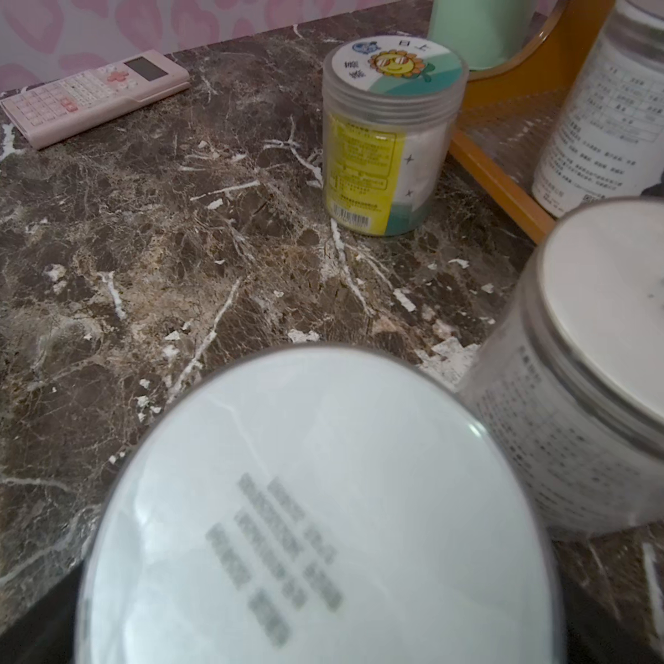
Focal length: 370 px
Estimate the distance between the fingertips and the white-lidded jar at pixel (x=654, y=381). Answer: 0.092 metres in a straight line.
